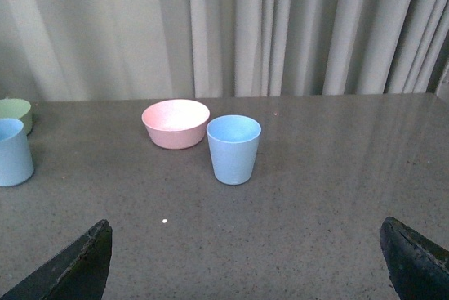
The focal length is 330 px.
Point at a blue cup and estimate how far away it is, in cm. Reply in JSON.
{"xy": [233, 134], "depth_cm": 50.0}
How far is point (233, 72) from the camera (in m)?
0.743
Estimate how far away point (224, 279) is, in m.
0.349
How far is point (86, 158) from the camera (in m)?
0.542
